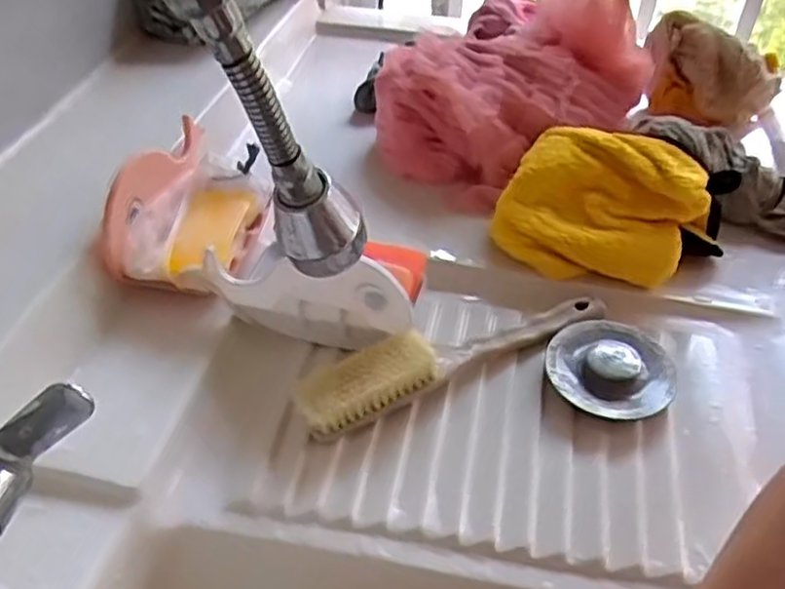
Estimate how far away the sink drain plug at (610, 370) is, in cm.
48.4
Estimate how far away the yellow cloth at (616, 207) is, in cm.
55.0
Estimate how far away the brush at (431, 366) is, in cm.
48.8
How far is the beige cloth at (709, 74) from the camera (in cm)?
71.1
